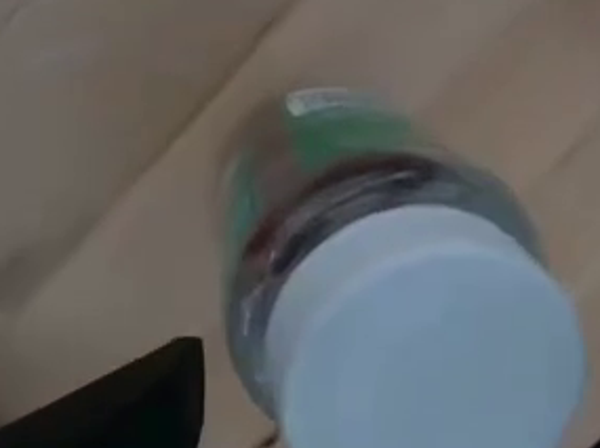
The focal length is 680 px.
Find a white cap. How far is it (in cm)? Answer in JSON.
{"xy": [426, 356], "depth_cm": 10.8}
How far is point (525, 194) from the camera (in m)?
0.234
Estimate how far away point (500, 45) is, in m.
0.212
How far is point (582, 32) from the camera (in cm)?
21.7
